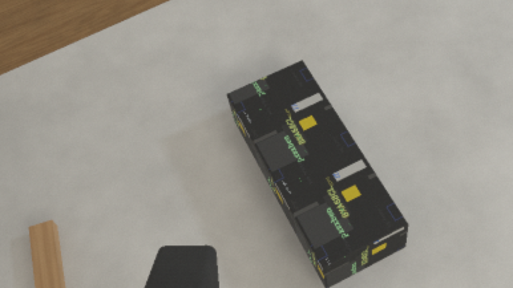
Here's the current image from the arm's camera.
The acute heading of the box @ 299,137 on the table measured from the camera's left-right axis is 65°.
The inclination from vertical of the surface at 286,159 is 90°.
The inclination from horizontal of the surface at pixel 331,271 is 89°.
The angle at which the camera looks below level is 59°.
